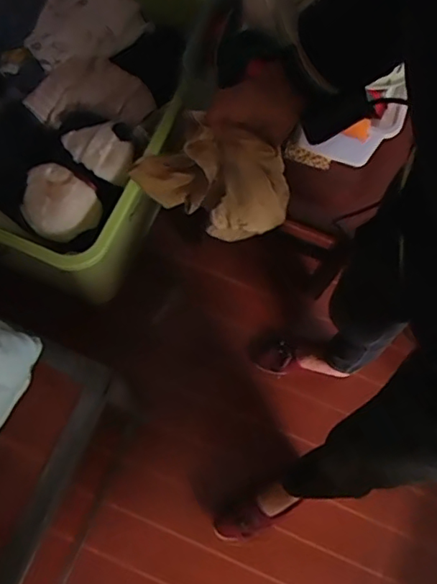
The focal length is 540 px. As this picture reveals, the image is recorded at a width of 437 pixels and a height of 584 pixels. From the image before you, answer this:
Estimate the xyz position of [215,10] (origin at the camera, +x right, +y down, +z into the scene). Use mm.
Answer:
(-6, -450, 874)

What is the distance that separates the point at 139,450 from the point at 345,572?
502mm

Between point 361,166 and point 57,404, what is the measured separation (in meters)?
0.65

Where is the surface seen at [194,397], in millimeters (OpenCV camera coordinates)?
(-58, 252, 1281)

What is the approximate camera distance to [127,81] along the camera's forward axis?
1.03 m

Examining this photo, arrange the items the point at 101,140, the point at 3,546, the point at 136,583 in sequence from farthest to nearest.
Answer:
1. the point at 136,583
2. the point at 101,140
3. the point at 3,546

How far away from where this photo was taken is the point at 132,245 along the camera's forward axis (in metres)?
1.17

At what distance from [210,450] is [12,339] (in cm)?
77.2

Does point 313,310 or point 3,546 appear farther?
point 313,310

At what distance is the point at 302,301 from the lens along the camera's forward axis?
134.1 centimetres

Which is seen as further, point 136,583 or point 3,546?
point 136,583

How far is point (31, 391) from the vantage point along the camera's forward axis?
2.046 feet

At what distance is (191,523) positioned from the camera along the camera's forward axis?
1.16 meters

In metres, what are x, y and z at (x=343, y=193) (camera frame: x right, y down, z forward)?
(0.217, -0.171, 0.956)

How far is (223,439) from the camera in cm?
125.3

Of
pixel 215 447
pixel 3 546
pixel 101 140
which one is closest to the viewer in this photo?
pixel 3 546

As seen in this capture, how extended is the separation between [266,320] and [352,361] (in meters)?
0.32

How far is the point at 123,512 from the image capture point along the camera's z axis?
112.5 centimetres

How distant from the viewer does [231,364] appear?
4.375ft

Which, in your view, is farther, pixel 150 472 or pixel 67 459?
pixel 150 472

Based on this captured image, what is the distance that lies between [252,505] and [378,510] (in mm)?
285

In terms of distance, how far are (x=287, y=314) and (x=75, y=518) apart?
2.188 feet

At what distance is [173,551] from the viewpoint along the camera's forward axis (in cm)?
113.3
